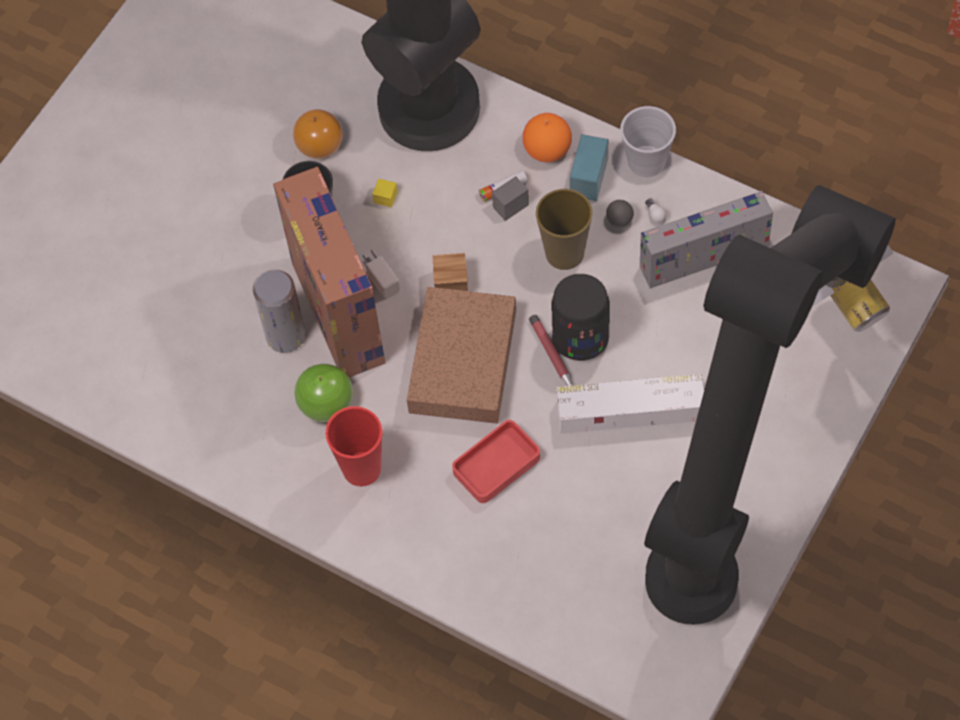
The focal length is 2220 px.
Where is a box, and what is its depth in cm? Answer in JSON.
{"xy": [629, 403], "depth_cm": 277.8}
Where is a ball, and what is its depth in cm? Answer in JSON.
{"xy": [619, 213], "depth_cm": 291.3}
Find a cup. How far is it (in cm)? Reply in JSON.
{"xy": [356, 444], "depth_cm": 278.7}
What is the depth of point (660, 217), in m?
2.927
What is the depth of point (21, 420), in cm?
385.7
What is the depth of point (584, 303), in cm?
276.7
